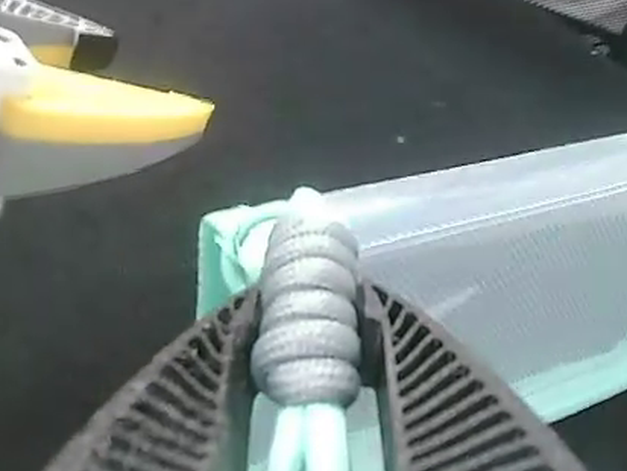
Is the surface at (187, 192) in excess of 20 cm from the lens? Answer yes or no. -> Yes
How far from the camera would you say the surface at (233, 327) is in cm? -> 11.9 cm
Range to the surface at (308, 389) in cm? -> 11.3 cm
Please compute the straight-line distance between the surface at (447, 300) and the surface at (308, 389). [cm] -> 8.6 cm
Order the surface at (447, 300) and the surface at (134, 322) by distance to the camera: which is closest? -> The surface at (447, 300)
